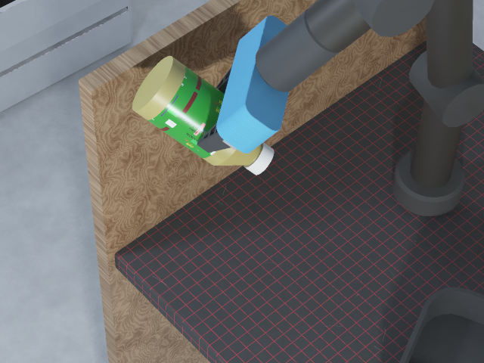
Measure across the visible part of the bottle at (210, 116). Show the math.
Actual span ≈ 5.7 cm
Opposite edges: (188, 148), (223, 98)
Apparent span = √((223 − 188)² + (148 − 98)²) = 61 px
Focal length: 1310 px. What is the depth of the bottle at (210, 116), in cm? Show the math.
Depth = focal length × actual span / apparent span = 1310 × 5.7 / 61 = 122.4 cm
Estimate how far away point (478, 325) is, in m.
1.422
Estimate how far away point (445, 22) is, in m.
1.271
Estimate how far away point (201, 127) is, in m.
1.205
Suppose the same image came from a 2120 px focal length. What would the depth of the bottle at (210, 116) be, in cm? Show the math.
Depth = focal length × actual span / apparent span = 2120 × 5.7 / 61 = 198.1 cm
